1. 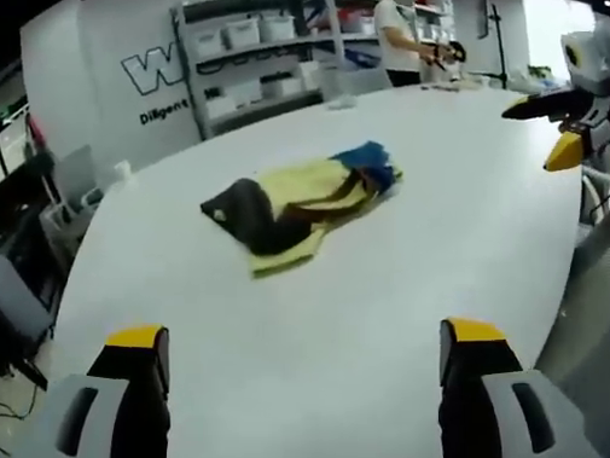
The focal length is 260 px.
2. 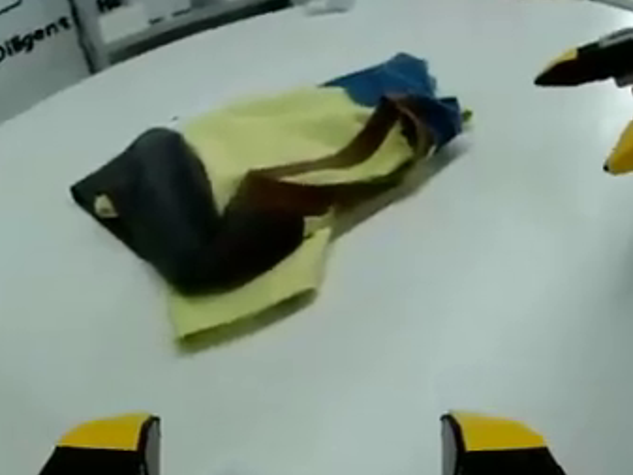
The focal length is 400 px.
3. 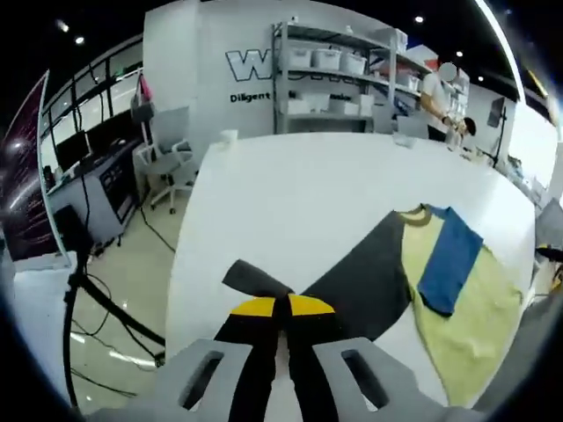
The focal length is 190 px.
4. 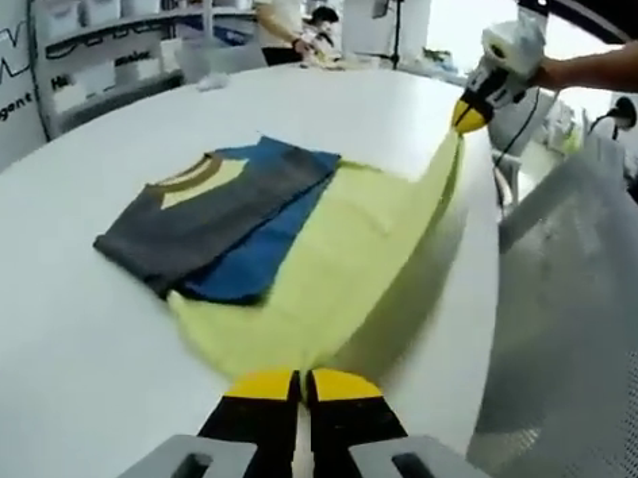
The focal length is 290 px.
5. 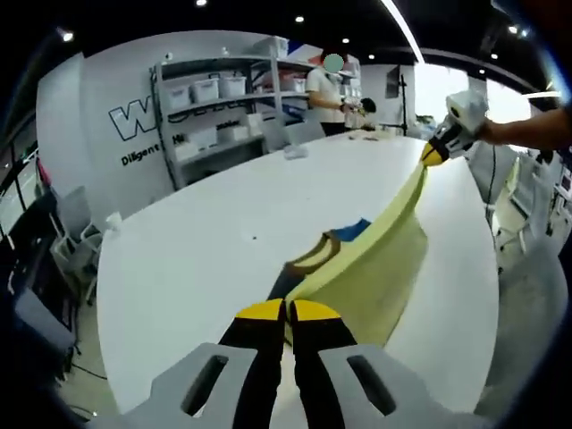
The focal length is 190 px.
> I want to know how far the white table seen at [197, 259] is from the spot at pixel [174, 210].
34.3 cm
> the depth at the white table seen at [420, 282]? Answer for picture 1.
24.3 cm
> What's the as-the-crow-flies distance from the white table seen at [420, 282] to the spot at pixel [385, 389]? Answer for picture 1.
11.9 cm
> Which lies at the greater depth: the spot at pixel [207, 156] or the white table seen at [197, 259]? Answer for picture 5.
the spot at pixel [207, 156]
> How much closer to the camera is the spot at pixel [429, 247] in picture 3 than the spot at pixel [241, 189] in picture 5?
42.4 cm
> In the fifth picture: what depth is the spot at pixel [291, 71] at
274.6 cm
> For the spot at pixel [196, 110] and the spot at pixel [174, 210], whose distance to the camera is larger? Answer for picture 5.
the spot at pixel [196, 110]
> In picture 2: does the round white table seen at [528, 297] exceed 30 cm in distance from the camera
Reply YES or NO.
NO
